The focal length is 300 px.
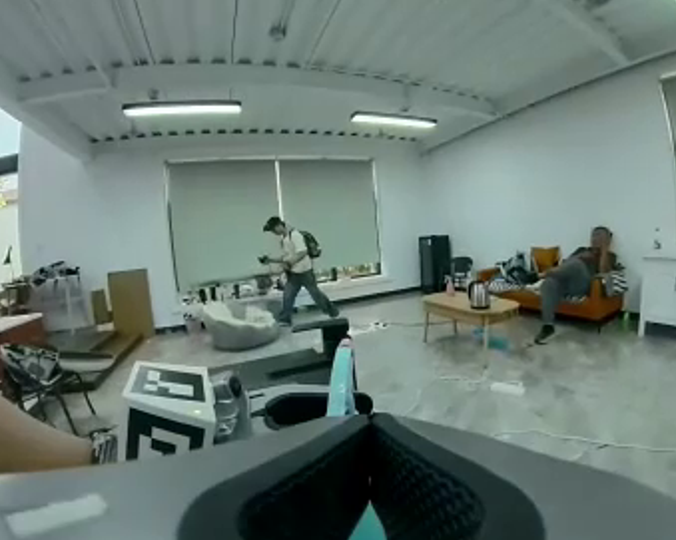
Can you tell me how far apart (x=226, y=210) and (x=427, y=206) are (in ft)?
12.00

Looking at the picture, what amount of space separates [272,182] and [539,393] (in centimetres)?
468.3

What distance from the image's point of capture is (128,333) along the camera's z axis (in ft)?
13.38

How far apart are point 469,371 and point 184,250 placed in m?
4.38

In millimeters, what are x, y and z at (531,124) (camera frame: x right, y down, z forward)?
(2546, -1984, 3321)

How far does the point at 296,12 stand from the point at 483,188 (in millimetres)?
3558

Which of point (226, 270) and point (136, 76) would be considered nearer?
point (136, 76)

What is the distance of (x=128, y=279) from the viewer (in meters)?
4.16

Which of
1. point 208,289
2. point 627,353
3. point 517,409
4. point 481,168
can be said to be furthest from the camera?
point 208,289

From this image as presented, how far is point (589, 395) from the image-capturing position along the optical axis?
149.6 cm

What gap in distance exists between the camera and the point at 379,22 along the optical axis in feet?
7.02

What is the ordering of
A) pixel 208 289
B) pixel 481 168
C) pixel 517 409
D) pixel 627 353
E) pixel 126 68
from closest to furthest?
pixel 517 409, pixel 627 353, pixel 126 68, pixel 481 168, pixel 208 289

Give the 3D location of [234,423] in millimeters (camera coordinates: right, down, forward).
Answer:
(-80, 115, 211)

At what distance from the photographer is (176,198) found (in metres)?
4.47

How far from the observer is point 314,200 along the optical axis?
5.12 meters

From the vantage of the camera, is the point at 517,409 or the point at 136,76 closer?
the point at 517,409

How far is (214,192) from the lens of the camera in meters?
4.66

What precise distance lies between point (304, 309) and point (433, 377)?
305.6cm

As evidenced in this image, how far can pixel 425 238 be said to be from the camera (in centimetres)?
505.4

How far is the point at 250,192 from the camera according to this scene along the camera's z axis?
4.84 m

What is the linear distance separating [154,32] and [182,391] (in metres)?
3.04

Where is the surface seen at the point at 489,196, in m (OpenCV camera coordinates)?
(2.294, -1.144, 4.178)

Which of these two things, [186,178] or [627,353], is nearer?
[627,353]
